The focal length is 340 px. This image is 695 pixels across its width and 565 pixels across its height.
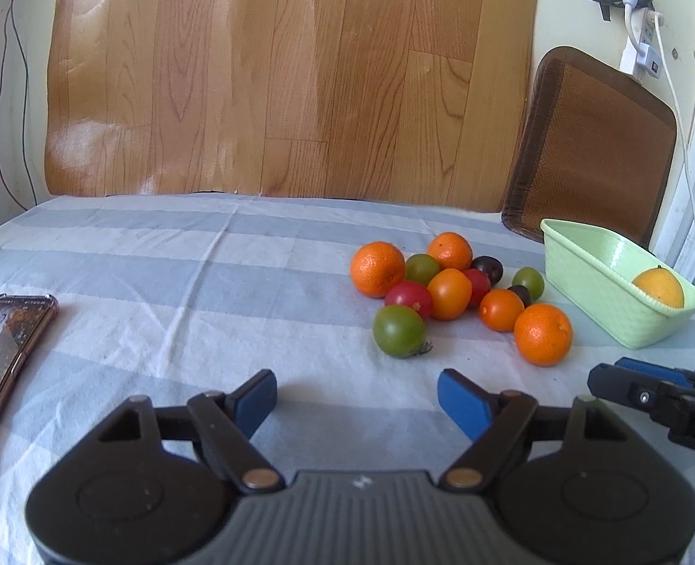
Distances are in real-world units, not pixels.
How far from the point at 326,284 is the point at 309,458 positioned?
0.452 feet

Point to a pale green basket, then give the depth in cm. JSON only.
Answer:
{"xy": [584, 274], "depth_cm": 24.3}

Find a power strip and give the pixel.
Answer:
[642,48]

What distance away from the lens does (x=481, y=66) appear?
37.3 cm

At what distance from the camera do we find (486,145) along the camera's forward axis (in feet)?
1.43

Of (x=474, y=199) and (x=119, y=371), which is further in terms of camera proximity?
(x=474, y=199)

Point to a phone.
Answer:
(13, 343)

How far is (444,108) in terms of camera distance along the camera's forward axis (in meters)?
0.41

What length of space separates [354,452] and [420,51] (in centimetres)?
45.3

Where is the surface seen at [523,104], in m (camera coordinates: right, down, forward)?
(0.248, -0.259, 0.396)

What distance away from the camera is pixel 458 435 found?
0.476 feet

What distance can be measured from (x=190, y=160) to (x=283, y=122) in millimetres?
143

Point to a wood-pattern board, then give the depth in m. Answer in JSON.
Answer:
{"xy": [280, 89], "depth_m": 0.395}

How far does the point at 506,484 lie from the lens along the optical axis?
53 mm

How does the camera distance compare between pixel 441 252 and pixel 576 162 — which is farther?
pixel 576 162

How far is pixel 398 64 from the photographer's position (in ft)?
1.25

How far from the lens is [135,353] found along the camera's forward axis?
0.16 meters

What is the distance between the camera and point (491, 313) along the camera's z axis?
0.21 metres

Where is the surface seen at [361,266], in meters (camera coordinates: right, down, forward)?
(0.009, -0.011, 0.224)

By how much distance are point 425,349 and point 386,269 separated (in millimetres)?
59

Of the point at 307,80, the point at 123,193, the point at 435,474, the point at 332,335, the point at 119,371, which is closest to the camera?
the point at 435,474
